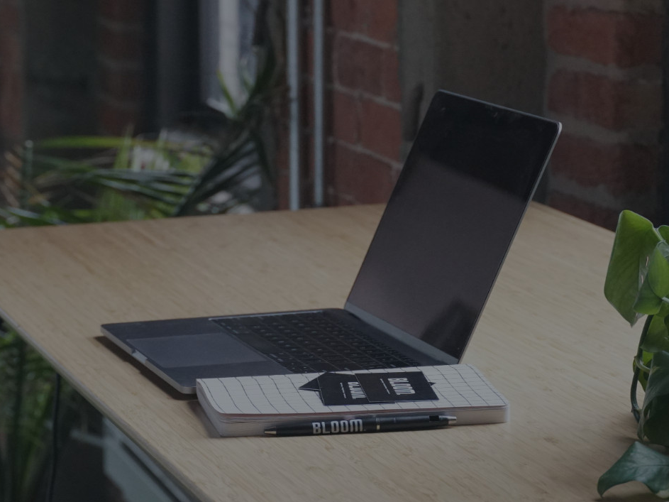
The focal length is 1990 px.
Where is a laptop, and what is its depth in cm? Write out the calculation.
Location: (395, 272)
Edges: (181, 391), (559, 132)
Apparent size = sqrt((559 - 181)^2 + (391 - 132)^2) = 458 px
Physical size: about 37.4 cm
Depth = focal length * physical size / apparent size = 1990 * 37.4 / 458 = 162.5 cm
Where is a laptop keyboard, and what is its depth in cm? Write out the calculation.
Location: (313, 344)
Edges: (213, 321), (417, 364)
Apparent size = sqrt((417 - 213)^2 + (364 - 321)^2) = 208 px
Physical size: about 16.9 cm
Depth = focal length * physical size / apparent size = 1990 * 16.9 / 208 = 161.7 cm
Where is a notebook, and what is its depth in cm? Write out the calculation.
Location: (303, 404)
Edges: (201, 404), (503, 397)
Apparent size = sqrt((503 - 201)^2 + (404 - 397)^2) = 302 px
Physical size: about 21.5 cm
Depth = focal length * physical size / apparent size = 1990 * 21.5 / 302 = 141.7 cm
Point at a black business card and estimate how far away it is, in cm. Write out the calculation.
Location: (395, 387)
Edges: (359, 384), (436, 393)
Apparent size = sqrt((436 - 359)^2 + (393 - 384)^2) = 78 px
Physical size: about 5.6 cm
Depth = focal length * physical size / apparent size = 1990 * 5.6 / 78 = 142.9 cm
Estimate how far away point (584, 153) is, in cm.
223.5
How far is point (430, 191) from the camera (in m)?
1.691
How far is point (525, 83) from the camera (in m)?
2.294
